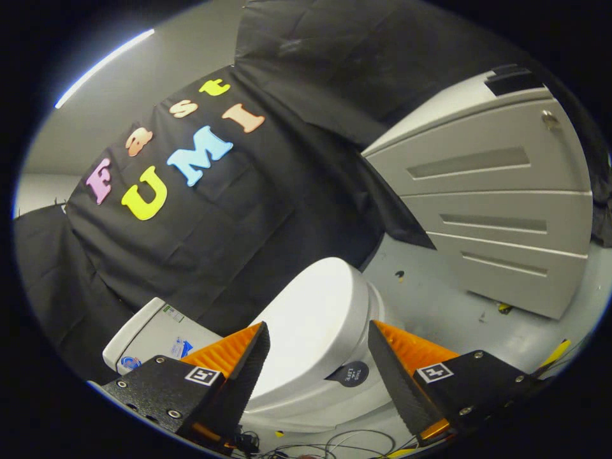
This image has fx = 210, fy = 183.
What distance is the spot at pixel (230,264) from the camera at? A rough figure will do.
About 45 inches

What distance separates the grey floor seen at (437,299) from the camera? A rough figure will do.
About 25 inches

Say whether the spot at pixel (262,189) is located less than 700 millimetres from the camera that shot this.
Nope

